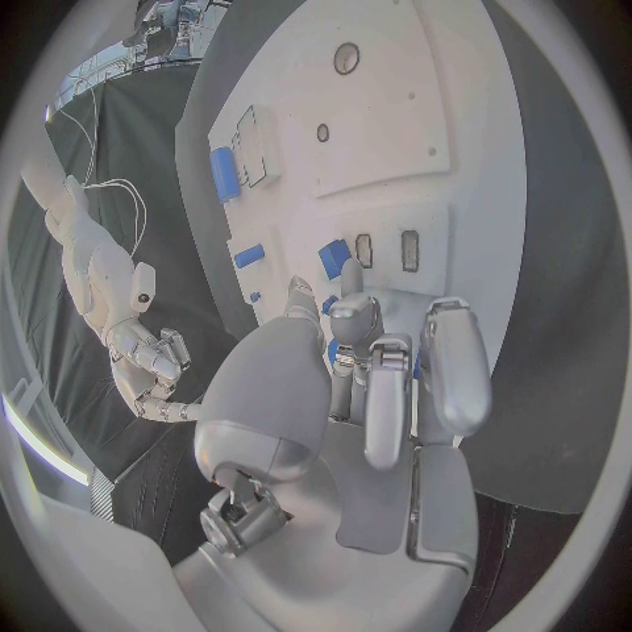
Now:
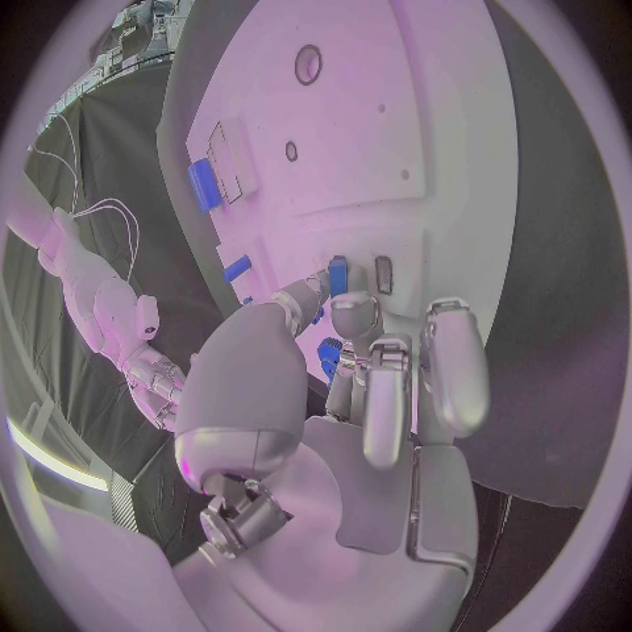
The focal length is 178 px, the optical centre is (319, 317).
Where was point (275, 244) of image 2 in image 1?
[293, 231]
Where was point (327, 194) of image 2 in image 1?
[355, 172]
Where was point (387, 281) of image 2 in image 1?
[413, 257]
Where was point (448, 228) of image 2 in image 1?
[470, 202]
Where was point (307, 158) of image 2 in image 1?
[338, 140]
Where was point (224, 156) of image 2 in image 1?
[251, 139]
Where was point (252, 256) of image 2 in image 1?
[266, 244]
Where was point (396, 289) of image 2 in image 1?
[423, 265]
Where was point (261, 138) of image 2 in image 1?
[291, 124]
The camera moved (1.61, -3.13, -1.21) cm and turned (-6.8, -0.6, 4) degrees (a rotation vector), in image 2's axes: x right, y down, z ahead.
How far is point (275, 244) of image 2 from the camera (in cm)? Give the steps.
Same point in image 1: (293, 231)
Lens distortion: too large to triangulate
Depth ≈ 19.3 cm
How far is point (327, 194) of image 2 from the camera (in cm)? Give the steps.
Same point in image 1: (355, 172)
Lens distortion: too large to triangulate
Depth ≈ 11.5 cm
